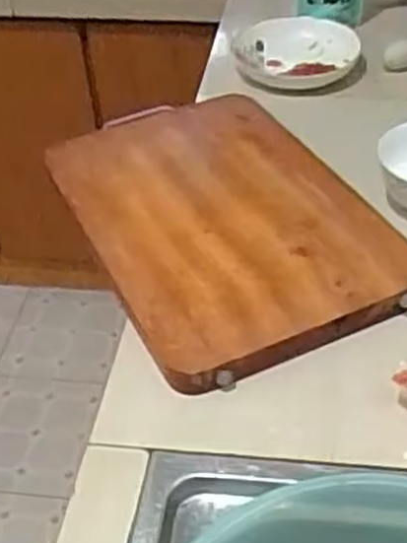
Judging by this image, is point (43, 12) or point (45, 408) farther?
point (45, 408)

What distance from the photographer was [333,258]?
0.760 meters

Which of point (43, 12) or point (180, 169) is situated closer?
point (180, 169)

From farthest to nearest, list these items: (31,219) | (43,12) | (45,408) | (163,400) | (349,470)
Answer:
(31,219) > (45,408) > (43,12) > (163,400) > (349,470)

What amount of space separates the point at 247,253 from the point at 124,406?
0.206m

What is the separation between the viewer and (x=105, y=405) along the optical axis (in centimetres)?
67.1

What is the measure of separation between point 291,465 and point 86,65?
3.376 ft

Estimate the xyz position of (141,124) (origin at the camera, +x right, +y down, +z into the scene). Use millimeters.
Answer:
(-77, -181, 986)

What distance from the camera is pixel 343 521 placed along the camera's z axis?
60.6cm

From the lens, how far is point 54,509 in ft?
4.647

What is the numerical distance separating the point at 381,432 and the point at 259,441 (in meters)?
0.103

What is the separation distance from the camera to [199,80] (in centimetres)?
140.6

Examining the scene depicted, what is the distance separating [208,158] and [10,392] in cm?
92.3

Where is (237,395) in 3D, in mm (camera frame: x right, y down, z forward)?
(31, 111, 681)

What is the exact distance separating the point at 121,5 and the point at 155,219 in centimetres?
67.0

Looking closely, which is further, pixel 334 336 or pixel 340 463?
pixel 334 336

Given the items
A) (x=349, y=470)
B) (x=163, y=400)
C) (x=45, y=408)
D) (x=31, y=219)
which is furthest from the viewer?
(x=31, y=219)

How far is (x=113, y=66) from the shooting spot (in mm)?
1433

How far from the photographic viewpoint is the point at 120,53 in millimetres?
1413

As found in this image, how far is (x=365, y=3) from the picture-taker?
125.6cm

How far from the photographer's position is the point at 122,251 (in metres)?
0.796

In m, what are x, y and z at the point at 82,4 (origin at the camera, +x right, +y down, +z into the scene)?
(-0.208, -0.459, 1.390)

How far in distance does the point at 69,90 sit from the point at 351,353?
971mm
